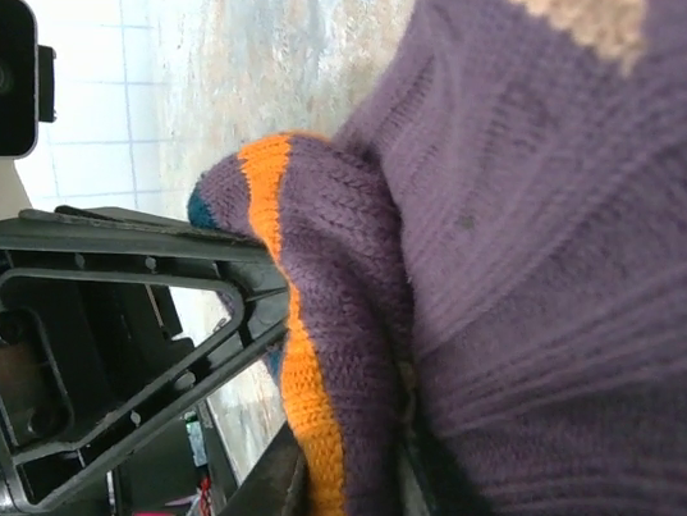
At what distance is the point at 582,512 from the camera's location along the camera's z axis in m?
0.06

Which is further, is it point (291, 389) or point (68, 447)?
point (68, 447)

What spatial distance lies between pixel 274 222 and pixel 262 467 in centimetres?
4.2

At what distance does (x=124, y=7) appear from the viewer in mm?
572

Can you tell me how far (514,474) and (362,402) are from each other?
0.02m

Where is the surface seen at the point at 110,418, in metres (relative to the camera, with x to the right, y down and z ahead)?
(-0.048, 0.033, 0.104)

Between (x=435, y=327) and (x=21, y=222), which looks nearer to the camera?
(x=435, y=327)

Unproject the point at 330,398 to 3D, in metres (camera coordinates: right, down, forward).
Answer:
(-0.002, 0.022, 0.078)

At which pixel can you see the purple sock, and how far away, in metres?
(544, 264), 0.066 metres

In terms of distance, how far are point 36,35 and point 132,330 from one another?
0.09 m

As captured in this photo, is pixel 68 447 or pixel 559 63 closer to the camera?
pixel 559 63

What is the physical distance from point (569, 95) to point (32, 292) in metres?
0.11

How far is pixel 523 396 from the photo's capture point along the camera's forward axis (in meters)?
0.07

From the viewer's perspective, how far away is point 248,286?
10.0cm

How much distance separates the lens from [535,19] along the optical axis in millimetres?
64

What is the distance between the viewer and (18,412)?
0.10 m

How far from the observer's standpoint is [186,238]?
9.9cm

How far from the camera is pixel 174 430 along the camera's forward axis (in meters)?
0.41
